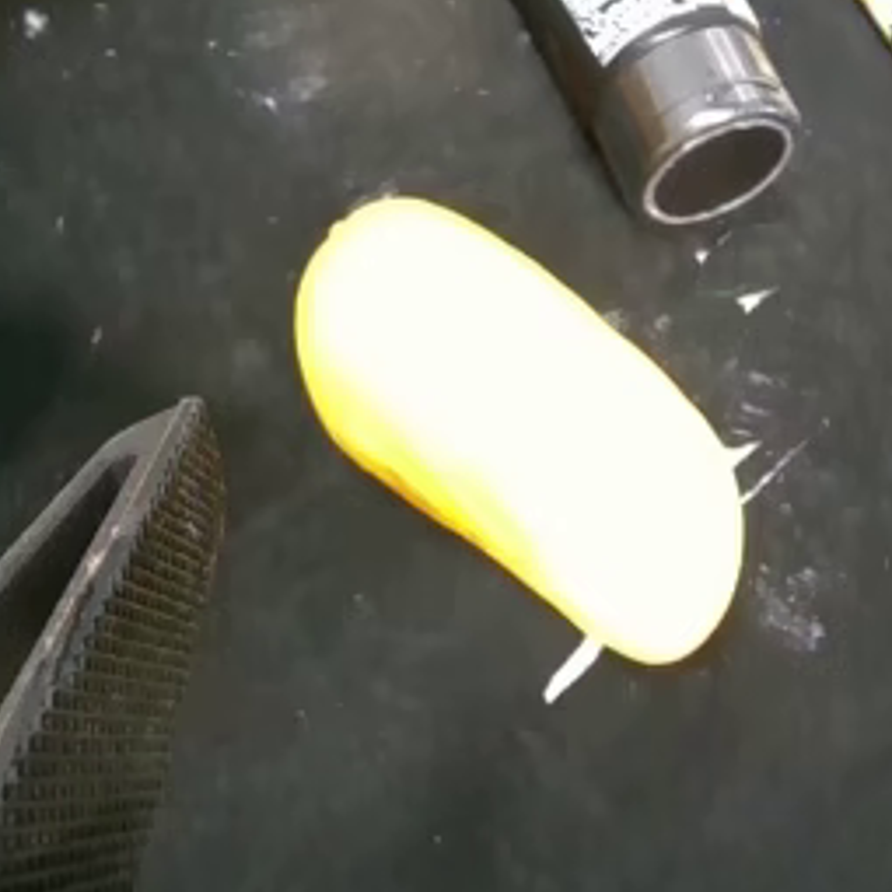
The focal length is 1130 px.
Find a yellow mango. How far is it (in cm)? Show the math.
Pixel: (484, 393)
Endpoints: (312, 264), (737, 577)
Size in the image = √((737 − 312)² + (577 − 264)²) = 528 px
Real size ≈ 11.5 cm
Distance = focal length × real size ÷ size in the image = 1130 × 11.5 ÷ 528 = 24.6 cm
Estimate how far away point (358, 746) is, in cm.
24.9
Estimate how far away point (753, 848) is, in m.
0.272
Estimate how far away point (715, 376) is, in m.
0.305
